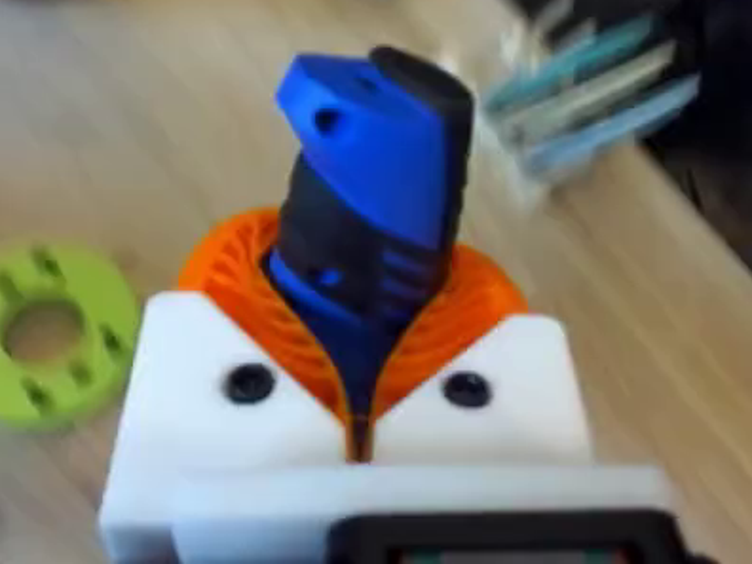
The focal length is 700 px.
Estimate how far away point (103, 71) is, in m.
0.404
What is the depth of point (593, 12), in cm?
194.3
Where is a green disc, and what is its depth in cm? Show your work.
Location: (29, 394)
Opposite edges: (37, 245), (37, 428)
Apparent size = 428 - 245 = 183 px
Real size ≈ 8.5 cm
Depth = focal length × real size / apparent size = 700 × 8.5 / 183 = 32.5 cm
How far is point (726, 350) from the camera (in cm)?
51.6
